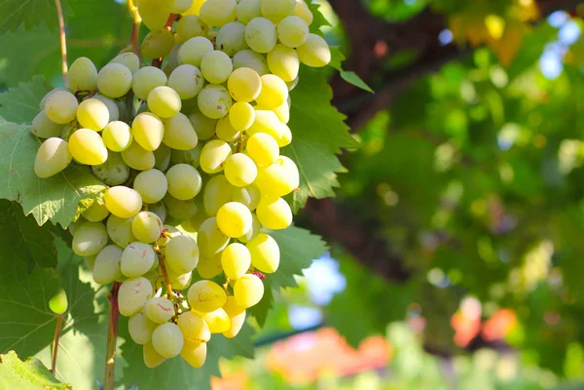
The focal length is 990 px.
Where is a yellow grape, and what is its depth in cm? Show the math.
Pixel: (52, 157)
Endpoints: (37, 175), (65, 140)
Apparent span = sqrt((65 - 37)**2 + (175 - 140)**2) = 45 px
True span ~ 2.4 cm
Depth = focal length * true span / apparent span = 990 * 2.4 / 45 = 52.8 cm
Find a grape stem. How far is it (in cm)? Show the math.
Pixel: (55, 343)
Endpoints: (53, 373), (59, 314)
Apparent span = sqrt((59 - 53)**2 + (373 - 314)**2) = 59 px
True span ~ 3.8 cm
Depth = focal length * true span / apparent span = 990 * 3.8 / 59 = 63.8 cm
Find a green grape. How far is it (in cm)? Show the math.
Pixel: (123, 201)
Endpoints: (104, 195), (141, 208)
Apparent span = sqrt((141 - 104)**2 + (208 - 195)**2) = 39 px
True span ~ 2.1 cm
Depth = focal length * true span / apparent span = 990 * 2.1 / 39 = 53.3 cm
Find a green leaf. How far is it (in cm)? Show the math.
Pixel: (315, 137)
Endpoints: (314, 70), (317, 198)
Apparent span = sqrt((317 - 314)**2 + (198 - 70)**2) = 128 px
True span ~ 8.8 cm
Depth = focal length * true span / apparent span = 990 * 8.8 / 128 = 68.1 cm
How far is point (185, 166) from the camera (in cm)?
55.8
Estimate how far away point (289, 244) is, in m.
0.71
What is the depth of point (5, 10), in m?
0.65
